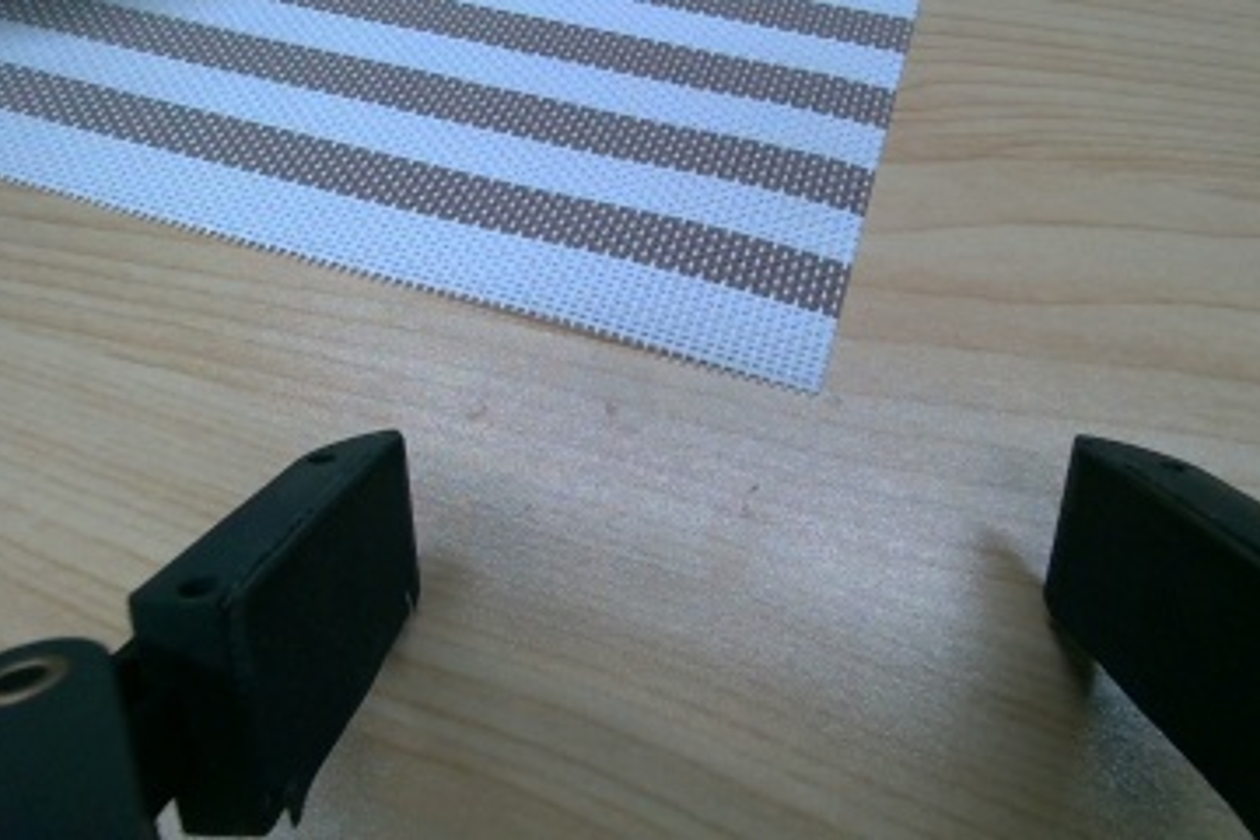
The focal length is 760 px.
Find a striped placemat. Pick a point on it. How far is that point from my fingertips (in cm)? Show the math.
Where the fingertips would meet: pixel (723, 464), depth ≈ 11.2 cm
Striped placemat: pixel (579, 162), depth ≈ 13.8 cm
Ahead = object depth - fingertip depth = 13.8 - 11.2 = 2.6 cm
Right of the fingertips ≈ -2.4 cm
Down from the fingertips ≈ -5.3 cm
Total distance = sqrt(ahead^2 + right^2 + down^2) = sqrt(2.6^2 + (-2.4)^2 + (-5.3)^2) = 6.4 cm
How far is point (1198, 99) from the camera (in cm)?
14.8
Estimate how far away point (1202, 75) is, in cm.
15.1
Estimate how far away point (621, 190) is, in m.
0.135
